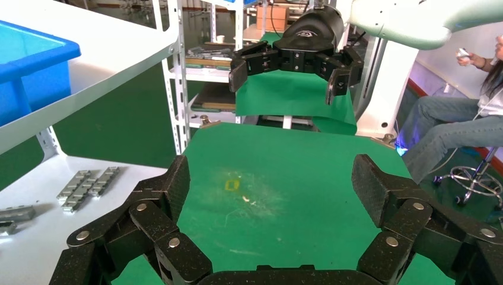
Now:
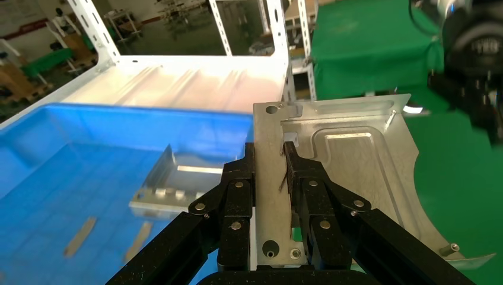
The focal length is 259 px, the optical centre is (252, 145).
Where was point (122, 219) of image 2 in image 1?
out of view
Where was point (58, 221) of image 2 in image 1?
out of view
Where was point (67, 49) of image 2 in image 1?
out of view
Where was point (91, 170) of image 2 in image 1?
out of view
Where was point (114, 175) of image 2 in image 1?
out of view
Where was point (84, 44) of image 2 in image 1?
out of view
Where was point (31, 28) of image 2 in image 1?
out of view
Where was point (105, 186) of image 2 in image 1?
out of view
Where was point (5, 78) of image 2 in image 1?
out of view
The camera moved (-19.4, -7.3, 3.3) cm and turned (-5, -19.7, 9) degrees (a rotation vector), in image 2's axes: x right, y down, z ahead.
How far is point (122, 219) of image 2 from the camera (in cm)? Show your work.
Match in image 1: out of view, so can't triangulate
Depth ≈ 34.4 cm
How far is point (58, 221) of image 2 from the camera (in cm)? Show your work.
Match in image 1: out of view, so can't triangulate
Depth ≈ 35.7 cm
